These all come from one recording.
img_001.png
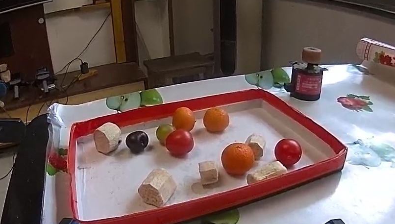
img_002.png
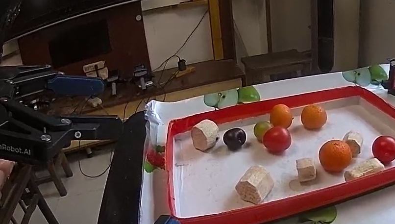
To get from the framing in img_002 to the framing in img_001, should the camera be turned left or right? right
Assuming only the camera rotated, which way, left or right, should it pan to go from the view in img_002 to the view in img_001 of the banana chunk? right
